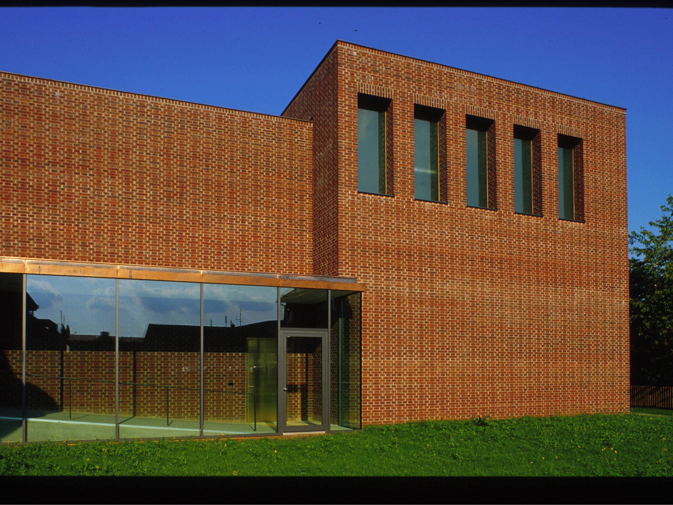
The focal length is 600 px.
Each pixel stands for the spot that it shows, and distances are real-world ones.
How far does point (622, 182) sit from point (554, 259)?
3.65 metres

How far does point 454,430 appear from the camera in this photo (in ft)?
42.7

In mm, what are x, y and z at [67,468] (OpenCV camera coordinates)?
(-3881, 3113, 8535)

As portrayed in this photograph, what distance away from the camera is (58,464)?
864 cm

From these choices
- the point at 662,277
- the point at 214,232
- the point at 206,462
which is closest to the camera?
the point at 206,462

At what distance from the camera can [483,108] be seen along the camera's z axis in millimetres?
16120

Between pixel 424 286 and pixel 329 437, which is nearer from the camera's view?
pixel 329 437

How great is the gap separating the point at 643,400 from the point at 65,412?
20609mm

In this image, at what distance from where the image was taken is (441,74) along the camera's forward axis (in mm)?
15680

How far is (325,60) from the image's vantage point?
15.4 m

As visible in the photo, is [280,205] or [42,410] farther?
[280,205]

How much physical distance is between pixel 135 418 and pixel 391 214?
24.3 feet

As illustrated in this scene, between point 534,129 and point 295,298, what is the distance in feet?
28.2

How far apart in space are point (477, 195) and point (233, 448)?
9.54m

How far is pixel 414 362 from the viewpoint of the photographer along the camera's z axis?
14.4 meters

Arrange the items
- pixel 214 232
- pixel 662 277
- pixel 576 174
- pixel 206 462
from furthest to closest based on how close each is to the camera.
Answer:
pixel 662 277 > pixel 576 174 > pixel 214 232 > pixel 206 462

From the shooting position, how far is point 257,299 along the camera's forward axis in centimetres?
1247

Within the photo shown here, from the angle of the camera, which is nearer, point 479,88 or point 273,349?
point 273,349

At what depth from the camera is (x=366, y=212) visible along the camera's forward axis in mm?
14363

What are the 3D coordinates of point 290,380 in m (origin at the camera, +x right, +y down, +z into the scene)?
(-0.97, 2.70, 12.61)

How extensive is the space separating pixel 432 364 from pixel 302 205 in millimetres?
5183

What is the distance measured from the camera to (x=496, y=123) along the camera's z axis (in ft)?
53.2

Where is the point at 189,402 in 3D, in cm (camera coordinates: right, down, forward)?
(-292, 297, 1178)
